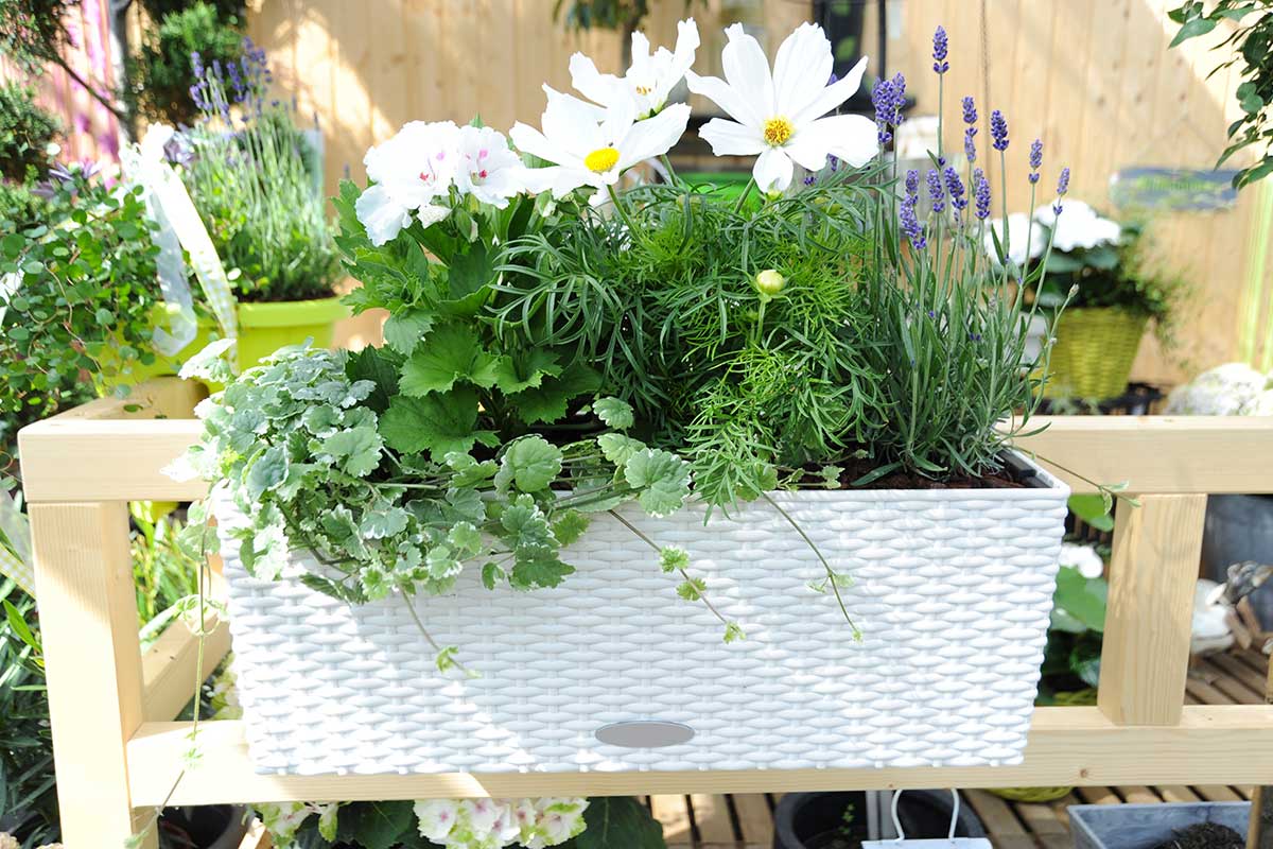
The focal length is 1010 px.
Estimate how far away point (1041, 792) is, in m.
1.746
